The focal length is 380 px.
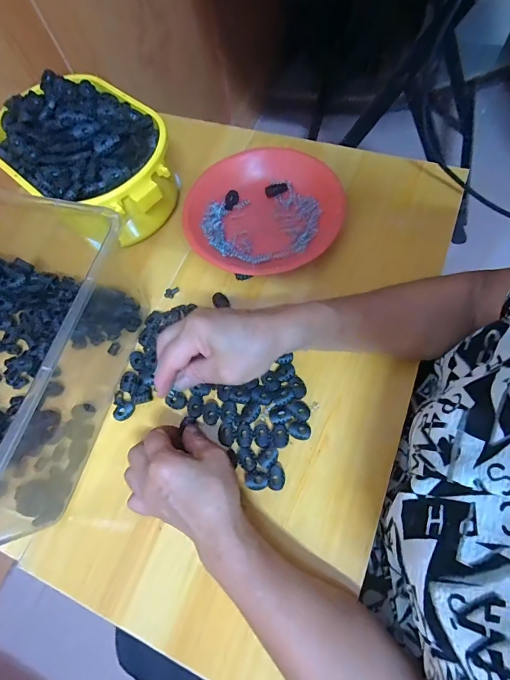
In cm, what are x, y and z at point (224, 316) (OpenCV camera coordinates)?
(-2.4, -1.9, 29.9)

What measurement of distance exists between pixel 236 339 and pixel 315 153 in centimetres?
32.6

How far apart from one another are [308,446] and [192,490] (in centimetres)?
12.4

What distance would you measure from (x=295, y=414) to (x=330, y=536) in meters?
0.11

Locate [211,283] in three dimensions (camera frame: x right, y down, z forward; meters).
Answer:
(-0.053, -0.070, 0.462)

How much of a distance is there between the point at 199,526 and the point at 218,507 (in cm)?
2.1

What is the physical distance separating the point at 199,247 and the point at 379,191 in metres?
0.23

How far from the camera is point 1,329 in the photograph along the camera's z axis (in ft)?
1.50

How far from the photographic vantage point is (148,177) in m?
0.40

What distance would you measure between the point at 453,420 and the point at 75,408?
35.8cm

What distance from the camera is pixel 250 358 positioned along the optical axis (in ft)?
0.98

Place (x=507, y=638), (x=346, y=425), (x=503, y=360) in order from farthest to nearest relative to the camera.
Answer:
(x=346, y=425) → (x=503, y=360) → (x=507, y=638)

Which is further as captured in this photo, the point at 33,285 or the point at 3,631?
the point at 3,631

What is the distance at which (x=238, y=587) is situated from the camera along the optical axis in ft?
0.96

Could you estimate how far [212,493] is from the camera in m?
0.31

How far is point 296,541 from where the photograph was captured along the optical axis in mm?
342

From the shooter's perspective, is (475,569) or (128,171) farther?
(128,171)

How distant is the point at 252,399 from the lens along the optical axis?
39.2 cm

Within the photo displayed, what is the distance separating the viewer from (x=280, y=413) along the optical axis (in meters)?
0.38

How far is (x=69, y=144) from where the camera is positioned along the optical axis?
1.318 ft

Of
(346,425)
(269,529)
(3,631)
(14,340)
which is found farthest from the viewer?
(3,631)

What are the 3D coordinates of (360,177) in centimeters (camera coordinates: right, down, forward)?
(13.2, -20.3, 46.5)

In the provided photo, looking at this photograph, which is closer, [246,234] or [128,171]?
[128,171]
